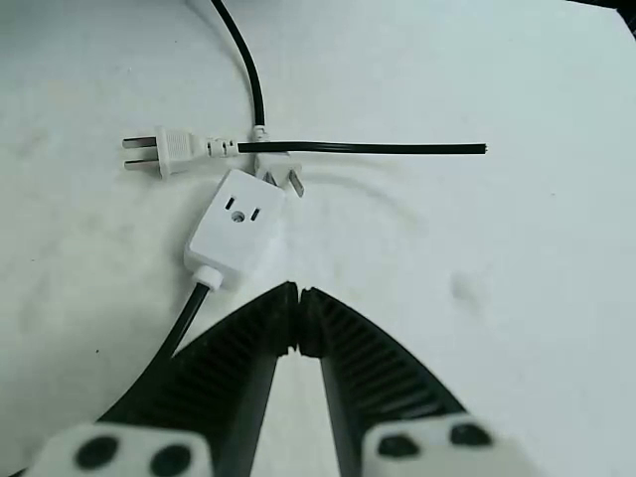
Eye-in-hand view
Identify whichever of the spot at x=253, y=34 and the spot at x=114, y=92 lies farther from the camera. spot at x=253, y=34
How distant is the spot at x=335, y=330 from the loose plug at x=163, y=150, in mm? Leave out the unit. 131
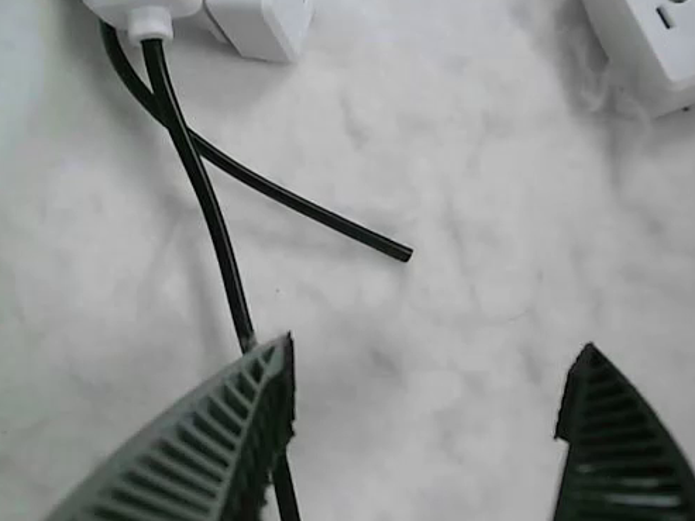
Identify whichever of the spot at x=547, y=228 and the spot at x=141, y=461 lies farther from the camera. spot at x=547, y=228
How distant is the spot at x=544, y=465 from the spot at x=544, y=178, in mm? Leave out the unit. 73
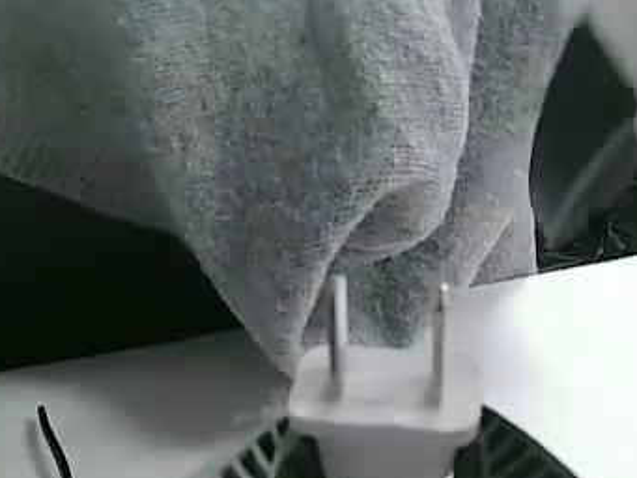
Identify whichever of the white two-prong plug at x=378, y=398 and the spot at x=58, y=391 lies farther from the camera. spot at x=58, y=391
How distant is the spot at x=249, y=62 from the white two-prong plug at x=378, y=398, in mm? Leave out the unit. 263
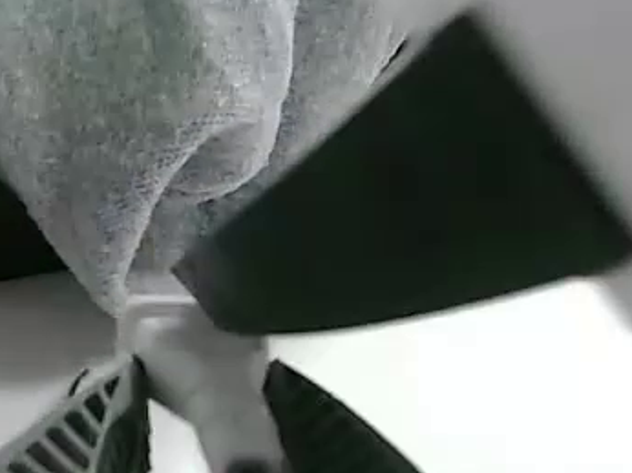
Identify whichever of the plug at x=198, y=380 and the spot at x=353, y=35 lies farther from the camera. spot at x=353, y=35
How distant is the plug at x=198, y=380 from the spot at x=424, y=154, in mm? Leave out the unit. 56
